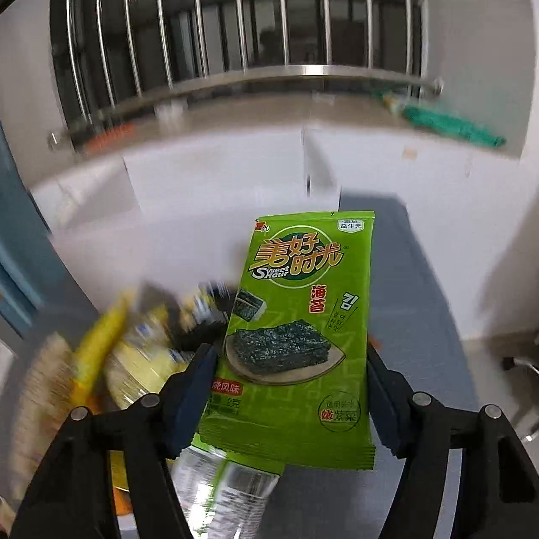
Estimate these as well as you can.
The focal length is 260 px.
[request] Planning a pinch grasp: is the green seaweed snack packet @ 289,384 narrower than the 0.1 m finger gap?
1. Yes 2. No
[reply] 1.
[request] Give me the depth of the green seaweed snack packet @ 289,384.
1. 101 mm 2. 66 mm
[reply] 1.
